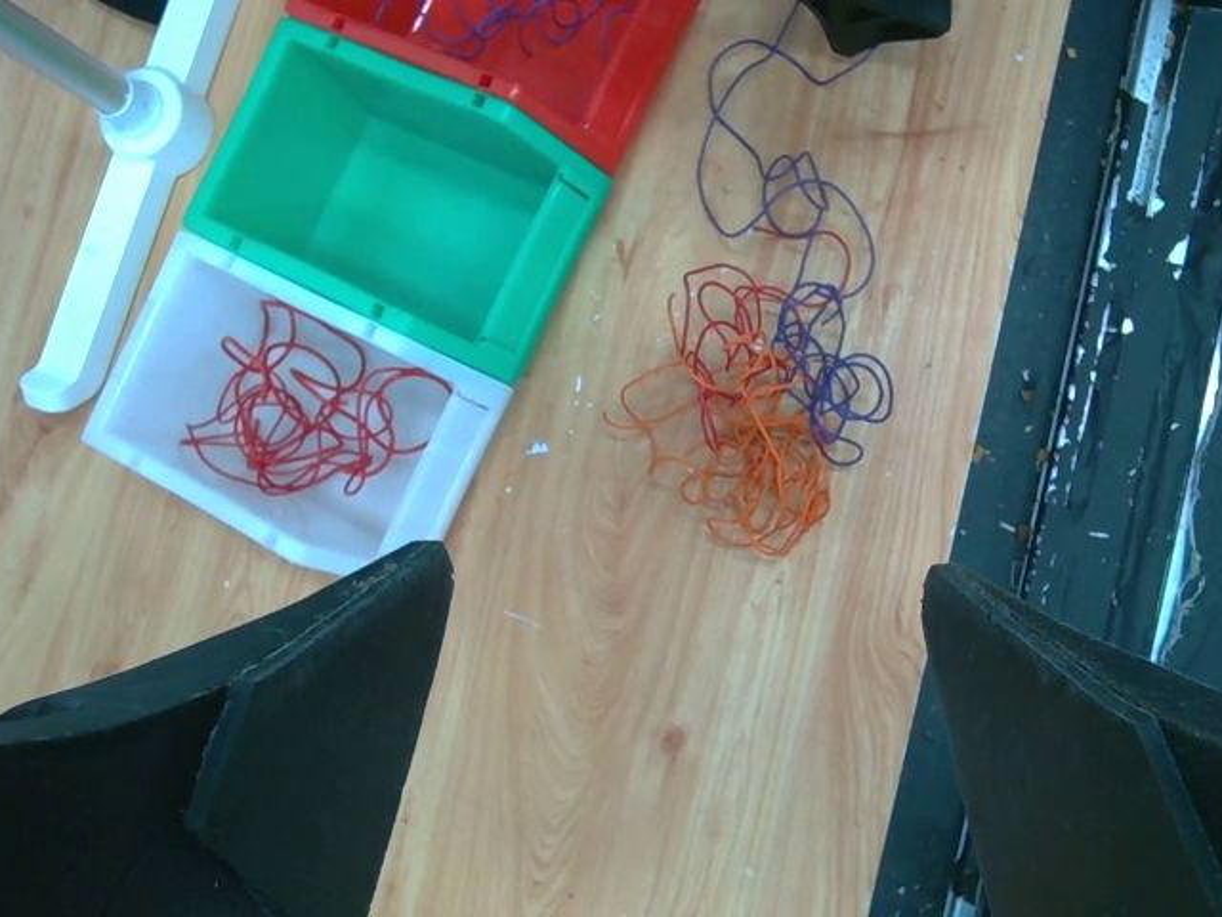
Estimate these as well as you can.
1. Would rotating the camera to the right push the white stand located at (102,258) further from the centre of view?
Yes.
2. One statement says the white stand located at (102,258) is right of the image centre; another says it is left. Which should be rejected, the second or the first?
The first.
